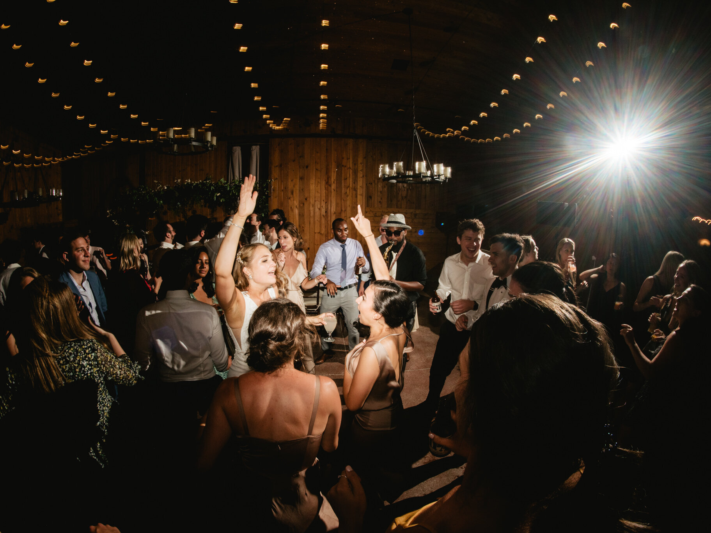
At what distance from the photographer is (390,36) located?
586cm

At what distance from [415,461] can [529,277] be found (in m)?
1.47

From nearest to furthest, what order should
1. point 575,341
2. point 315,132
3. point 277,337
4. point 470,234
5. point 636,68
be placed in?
point 575,341 < point 277,337 < point 470,234 < point 636,68 < point 315,132

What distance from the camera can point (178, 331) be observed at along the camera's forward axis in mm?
2127

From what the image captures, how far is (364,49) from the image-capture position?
6.25 metres

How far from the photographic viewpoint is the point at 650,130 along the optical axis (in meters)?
6.71

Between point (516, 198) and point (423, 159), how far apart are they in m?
2.69

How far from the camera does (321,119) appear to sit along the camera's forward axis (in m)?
9.97

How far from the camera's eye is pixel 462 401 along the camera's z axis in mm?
757

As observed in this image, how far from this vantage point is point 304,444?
1461 mm

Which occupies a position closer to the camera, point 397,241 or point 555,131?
point 397,241

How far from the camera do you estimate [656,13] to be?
15.6 feet

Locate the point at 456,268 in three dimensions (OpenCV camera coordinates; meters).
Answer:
(0.93, 0.02, 3.50)

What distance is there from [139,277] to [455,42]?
18.9 ft

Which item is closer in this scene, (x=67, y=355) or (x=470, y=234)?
(x=67, y=355)

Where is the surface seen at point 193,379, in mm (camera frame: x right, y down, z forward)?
(-982, 682, 2232)

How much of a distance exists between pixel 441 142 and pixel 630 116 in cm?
509

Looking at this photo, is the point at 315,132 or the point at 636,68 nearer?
the point at 636,68

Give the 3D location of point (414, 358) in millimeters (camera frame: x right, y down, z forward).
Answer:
(723, 1147, 4692)

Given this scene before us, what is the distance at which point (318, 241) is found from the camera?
10.4 meters

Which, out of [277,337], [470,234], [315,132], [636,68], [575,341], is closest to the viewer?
[575,341]

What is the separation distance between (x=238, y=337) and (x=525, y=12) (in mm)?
5632

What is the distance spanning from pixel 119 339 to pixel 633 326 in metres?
5.36
